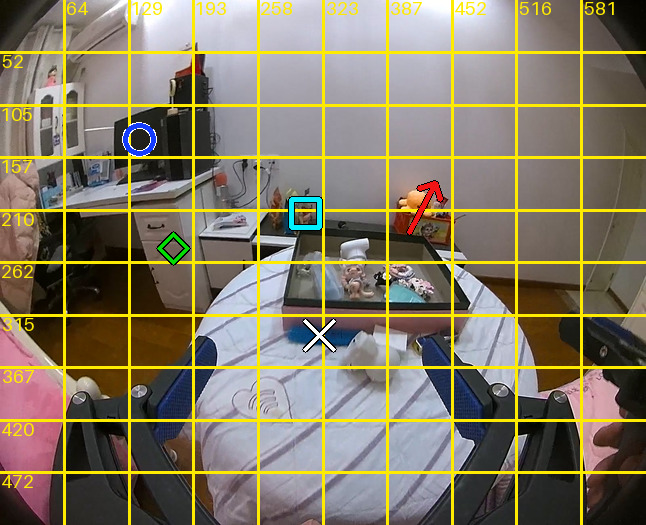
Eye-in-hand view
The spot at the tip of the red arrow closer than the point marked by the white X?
No.
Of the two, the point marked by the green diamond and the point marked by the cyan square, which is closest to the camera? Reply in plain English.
The point marked by the green diamond is closer.
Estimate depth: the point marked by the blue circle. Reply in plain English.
112.1cm, roughly.
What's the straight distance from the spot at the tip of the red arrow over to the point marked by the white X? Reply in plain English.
About 140.3cm apart.
